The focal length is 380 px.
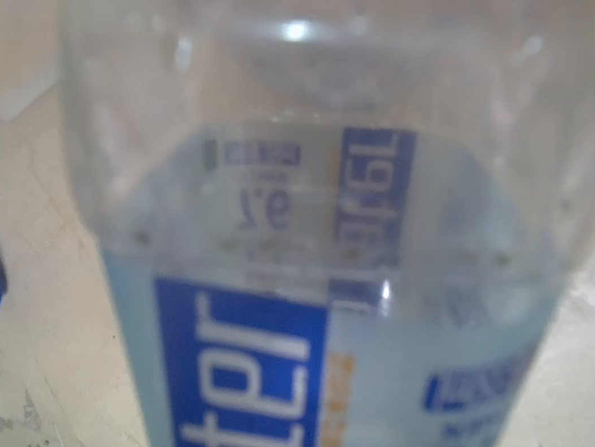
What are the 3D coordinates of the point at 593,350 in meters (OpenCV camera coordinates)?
(0.082, 0.033, 0.103)

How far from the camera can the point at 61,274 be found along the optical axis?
0.560 feet

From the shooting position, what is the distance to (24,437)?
0.727 feet

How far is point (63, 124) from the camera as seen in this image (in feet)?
0.480

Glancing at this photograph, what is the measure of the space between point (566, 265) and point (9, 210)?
0.690 feet

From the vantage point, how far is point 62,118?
0.146m

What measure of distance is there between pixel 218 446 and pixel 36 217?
15.9 cm

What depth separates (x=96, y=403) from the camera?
188 mm

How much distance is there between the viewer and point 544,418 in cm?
11.3

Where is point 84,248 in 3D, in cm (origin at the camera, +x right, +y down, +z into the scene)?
(-8.8, 1.0, 16.1)

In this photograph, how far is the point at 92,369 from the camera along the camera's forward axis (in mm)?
182

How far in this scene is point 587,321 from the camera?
0.334 ft

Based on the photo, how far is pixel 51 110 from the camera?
0.147 m

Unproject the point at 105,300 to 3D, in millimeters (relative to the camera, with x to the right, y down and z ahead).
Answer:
(-82, 31, 165)
